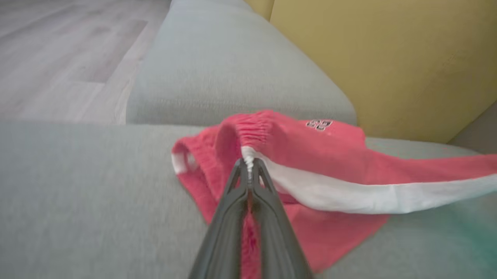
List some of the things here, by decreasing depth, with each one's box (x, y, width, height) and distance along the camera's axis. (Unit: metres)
yellow cushion: [271, 0, 226, 143]; 0.400 m
gray sofa: [0, 0, 497, 279]; 0.147 m

